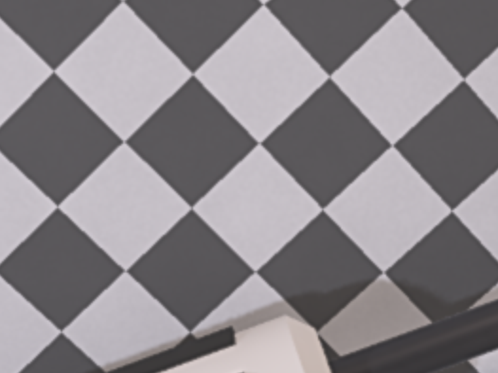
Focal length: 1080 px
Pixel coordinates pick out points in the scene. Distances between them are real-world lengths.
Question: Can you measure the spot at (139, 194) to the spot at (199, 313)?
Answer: The distance is about 19 mm.

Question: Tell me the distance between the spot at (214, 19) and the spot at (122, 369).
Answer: ~47 mm

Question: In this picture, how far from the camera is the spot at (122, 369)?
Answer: I'd say 139 mm.

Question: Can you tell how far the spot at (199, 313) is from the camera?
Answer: 149 mm.

